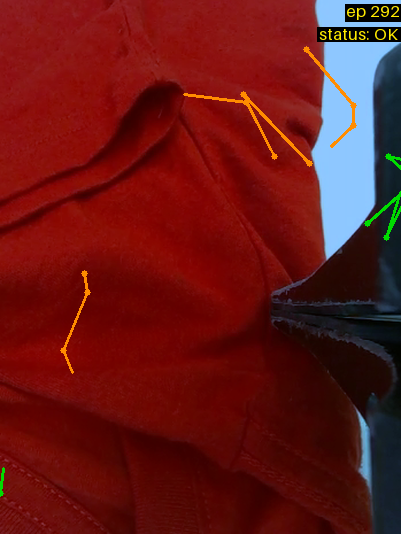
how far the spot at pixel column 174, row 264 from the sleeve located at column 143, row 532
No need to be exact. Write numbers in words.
eight centimetres
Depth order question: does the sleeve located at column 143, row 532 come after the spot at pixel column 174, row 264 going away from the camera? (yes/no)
no
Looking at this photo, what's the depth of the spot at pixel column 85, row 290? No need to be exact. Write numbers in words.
fourteen centimetres
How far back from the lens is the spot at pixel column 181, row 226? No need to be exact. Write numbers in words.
fifteen centimetres
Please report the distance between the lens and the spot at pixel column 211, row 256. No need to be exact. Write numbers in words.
fifteen centimetres
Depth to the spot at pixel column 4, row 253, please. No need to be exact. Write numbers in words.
thirteen centimetres
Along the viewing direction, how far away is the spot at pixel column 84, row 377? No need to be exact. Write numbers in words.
thirteen centimetres
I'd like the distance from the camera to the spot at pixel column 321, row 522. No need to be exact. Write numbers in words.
twelve centimetres
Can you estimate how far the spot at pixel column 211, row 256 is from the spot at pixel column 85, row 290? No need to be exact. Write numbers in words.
four centimetres
